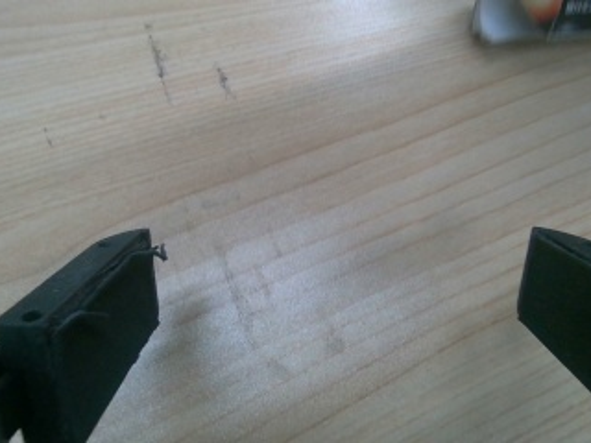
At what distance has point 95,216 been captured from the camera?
0.410ft

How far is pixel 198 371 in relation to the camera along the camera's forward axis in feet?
0.354

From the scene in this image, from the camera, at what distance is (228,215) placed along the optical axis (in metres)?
0.127

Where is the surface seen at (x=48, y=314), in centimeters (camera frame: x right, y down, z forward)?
(-3.6, 1.4, 5.9)

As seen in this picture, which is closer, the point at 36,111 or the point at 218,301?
the point at 218,301

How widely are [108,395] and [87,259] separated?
0.083 ft

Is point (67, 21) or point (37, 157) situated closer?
point (37, 157)

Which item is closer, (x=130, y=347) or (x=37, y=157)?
(x=130, y=347)

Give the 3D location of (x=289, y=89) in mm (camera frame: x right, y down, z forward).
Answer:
(-2, -49, 149)

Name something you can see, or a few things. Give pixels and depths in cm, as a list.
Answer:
- magazine (549, 17): 15.3 cm

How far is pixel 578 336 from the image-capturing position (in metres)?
0.077

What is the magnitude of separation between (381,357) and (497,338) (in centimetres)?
3.5

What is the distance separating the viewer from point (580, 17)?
15.0 cm

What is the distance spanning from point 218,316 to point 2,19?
0.493ft

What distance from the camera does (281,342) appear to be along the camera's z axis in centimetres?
11.2

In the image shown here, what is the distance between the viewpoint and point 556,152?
0.143 m

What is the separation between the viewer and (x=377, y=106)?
0.148 meters
